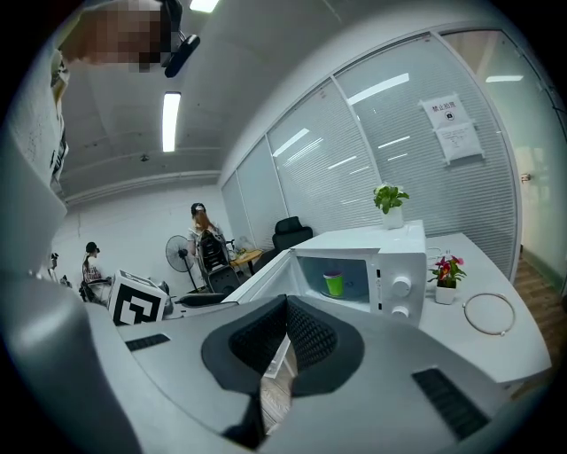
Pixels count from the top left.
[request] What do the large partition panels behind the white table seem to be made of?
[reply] Glass with blinds or stripes
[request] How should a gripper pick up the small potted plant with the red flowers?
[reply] Grip the pot gently, not the flowers
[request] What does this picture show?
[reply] A wide-angle view from a gripper facing an open white microwave with a green and purple cup inside, potted plants on and beside it, and people and a fan in the room behind.
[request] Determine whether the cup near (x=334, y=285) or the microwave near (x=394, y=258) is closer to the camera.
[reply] The microwave, by the look of it.
